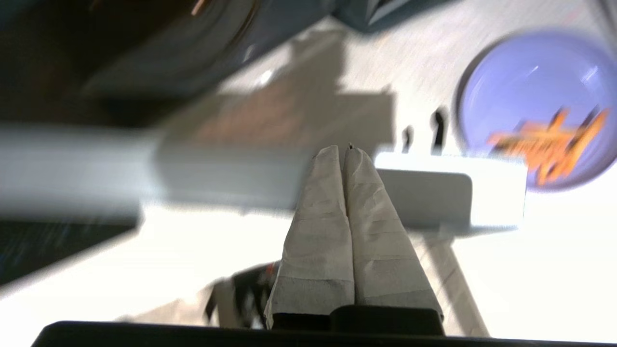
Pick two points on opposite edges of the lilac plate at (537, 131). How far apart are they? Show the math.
Physical size ≈ 18.4 cm
Edge pixels: (537, 32), (537, 188)
Apparent size = 188 - 32 = 156 px
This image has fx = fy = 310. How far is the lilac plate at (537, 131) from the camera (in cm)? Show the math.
Depth = focal length × physical size / apparent size = 310 × 18.4 / 156 = 36.6 cm
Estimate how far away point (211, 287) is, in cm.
43.3
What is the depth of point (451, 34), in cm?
38.2
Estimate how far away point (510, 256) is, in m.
0.402
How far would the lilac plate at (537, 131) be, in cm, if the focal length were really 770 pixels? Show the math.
Depth = focal length × physical size / apparent size = 770 × 18.4 / 156 = 90.8 cm
